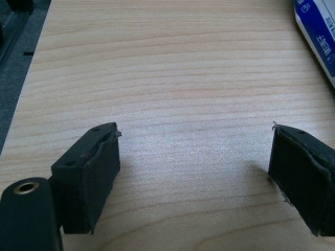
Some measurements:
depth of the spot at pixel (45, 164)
10.6 cm
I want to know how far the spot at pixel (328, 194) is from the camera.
6.1 cm
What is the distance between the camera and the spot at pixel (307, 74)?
13.5 cm
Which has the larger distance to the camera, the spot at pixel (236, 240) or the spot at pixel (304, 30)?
the spot at pixel (304, 30)
